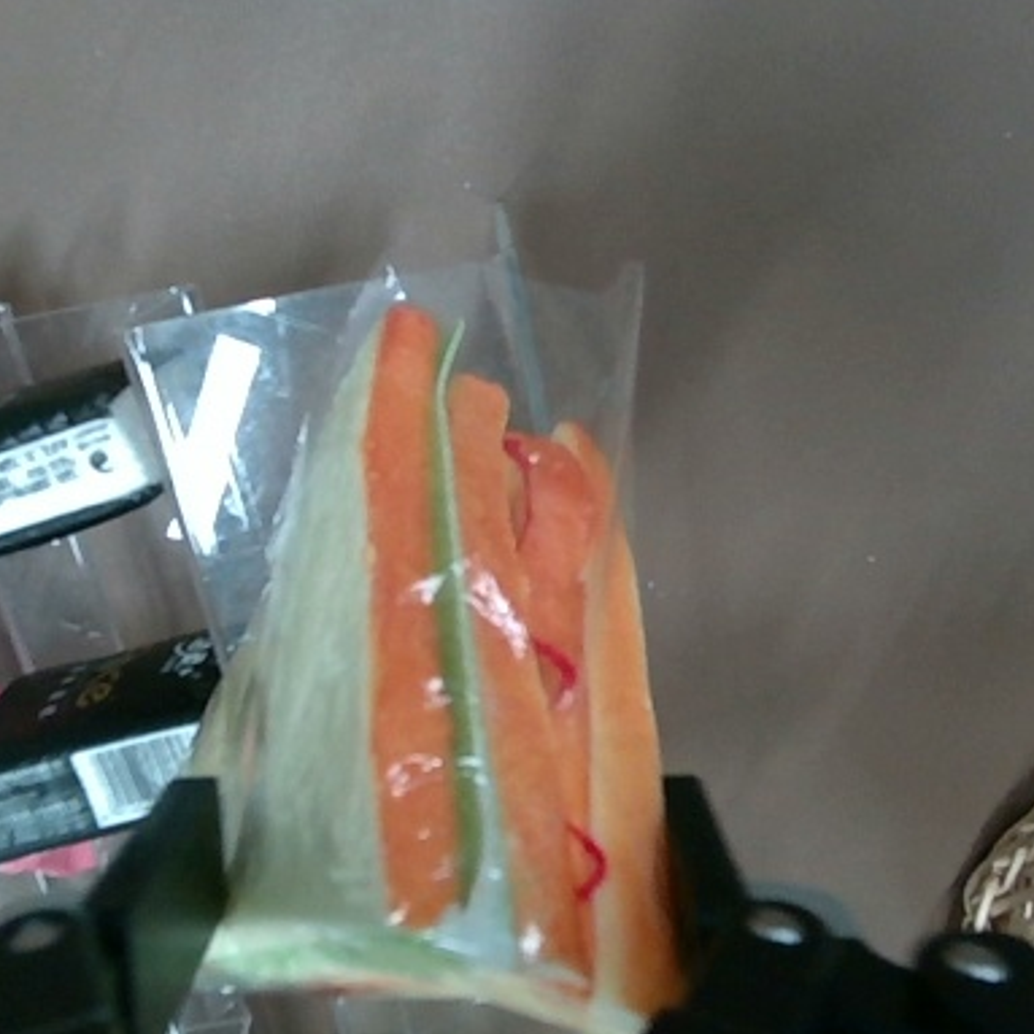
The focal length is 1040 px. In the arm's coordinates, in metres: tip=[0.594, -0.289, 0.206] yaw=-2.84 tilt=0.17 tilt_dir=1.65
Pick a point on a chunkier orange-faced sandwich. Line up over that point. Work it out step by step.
Chunkier orange-faced sandwich: at (433, 741)
Going straight down, the gripper lands at: (443, 809)
Error right in the image ≈ 0.001 m
Error up in the image ≈ 0.022 m
Image right, in the arm's axes = (cos(yaw), sin(yaw)) = (cos(-2.84), sin(-2.84)) = (-0.955, -0.297)
Image up, in the arm's axes = (-sin(yaw), cos(yaw)) = (0.297, -0.955)
Move = error right · image right + error up · image up = 0.001 · (-0.955, -0.297) + 0.022 · (0.297, -0.955) = (0.006, -0.021) m
New position = tip + move = (0.594, -0.289) + (0.006, -0.021) = (0.600, -0.310) m
Distance to move = √(0.006² + (-0.021)²) = 0.022 m
Lined up to begin with (within 0.02 m)? 0.022 ≥ 0.02, so no
